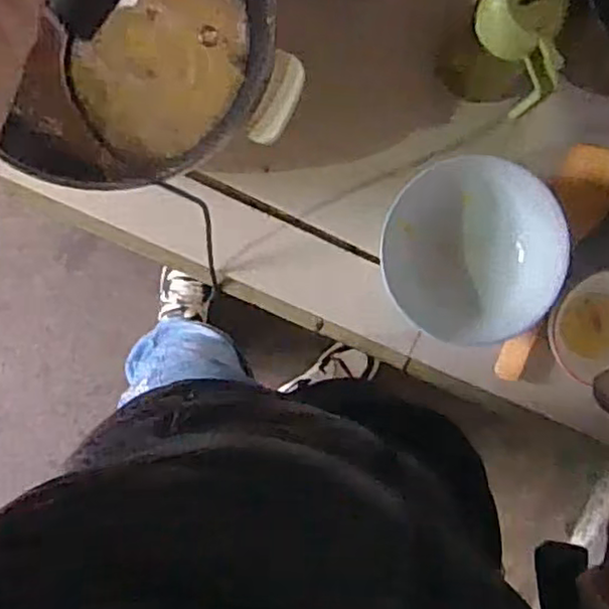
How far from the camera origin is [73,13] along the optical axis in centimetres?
36.8

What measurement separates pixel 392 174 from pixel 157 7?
0.257 metres

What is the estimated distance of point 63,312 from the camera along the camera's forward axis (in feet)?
4.380

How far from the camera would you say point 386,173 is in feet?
2.256

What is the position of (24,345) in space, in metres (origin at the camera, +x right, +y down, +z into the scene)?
(-0.526, 0.081, 1.316)

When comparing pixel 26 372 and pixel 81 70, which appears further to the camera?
pixel 26 372

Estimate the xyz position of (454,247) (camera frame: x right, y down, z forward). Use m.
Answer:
(0.146, -0.055, 0.646)

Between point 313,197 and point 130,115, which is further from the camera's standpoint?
point 313,197

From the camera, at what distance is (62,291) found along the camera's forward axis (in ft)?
4.364

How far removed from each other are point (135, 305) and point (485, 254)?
892 millimetres

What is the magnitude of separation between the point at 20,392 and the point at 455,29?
104.6 centimetres

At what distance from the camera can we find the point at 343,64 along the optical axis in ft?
2.209

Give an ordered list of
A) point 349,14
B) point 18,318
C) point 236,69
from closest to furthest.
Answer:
point 236,69, point 349,14, point 18,318

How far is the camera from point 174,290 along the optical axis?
1244 mm

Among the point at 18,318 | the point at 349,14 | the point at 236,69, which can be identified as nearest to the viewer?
the point at 236,69

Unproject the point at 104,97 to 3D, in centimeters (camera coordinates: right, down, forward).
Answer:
(-17.1, -17.7, 61.3)

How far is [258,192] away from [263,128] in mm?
124

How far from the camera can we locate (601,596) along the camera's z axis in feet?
1.262

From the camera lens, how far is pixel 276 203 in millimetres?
671

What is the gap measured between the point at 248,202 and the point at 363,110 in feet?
0.492

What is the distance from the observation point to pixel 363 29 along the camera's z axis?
662 mm

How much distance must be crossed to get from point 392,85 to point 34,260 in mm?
869

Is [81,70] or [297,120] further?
[297,120]
